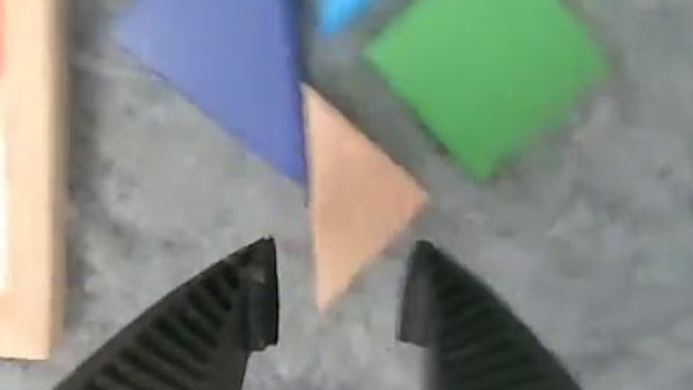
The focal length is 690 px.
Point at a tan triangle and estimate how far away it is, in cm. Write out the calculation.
Location: (352, 196)
Endpoints: (310, 198), (425, 191)
Size in pixels = √((425 - 310)² + (198 - 191)²) = 115 px
Actual size ≈ 2.4 cm
Distance = focal length × actual size / size in pixels = 690 × 2.4 / 115 = 14.4 cm
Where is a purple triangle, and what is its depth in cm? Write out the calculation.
Location: (231, 34)
Endpoints: (119, 21), (295, 9)
Size in pixels = √((295 - 119)² + (21 - 9)²) = 176 px
Actual size ≈ 3.3 cm
Distance = focal length × actual size / size in pixels = 690 × 3.3 / 176 = 12.9 cm
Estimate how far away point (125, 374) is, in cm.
9.1
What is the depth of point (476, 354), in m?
0.10
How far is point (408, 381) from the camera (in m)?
0.16
